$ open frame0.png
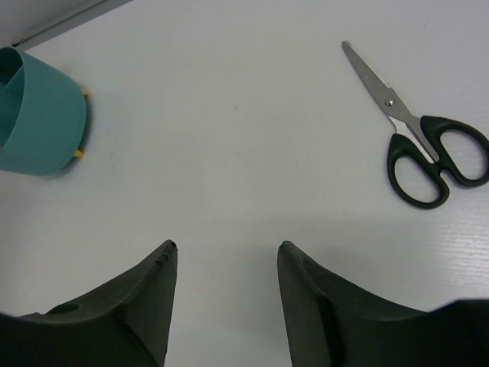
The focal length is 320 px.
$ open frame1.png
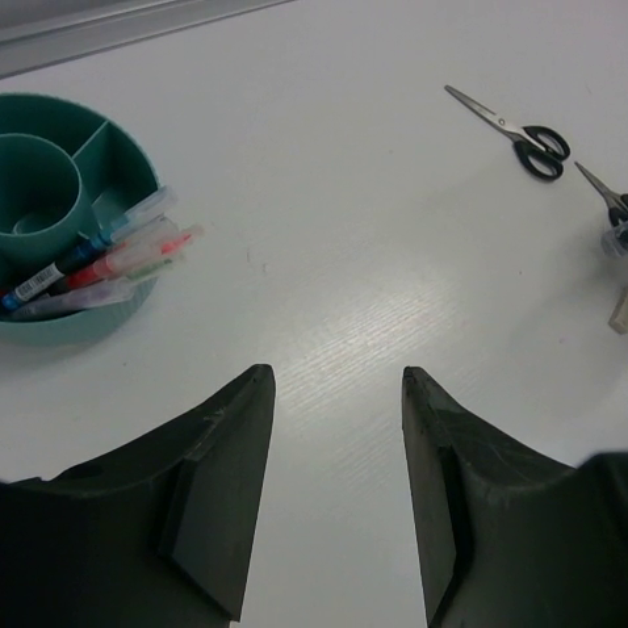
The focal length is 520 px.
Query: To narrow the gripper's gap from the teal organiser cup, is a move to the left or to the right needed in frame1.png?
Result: Left.
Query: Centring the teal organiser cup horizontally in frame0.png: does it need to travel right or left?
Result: Right.
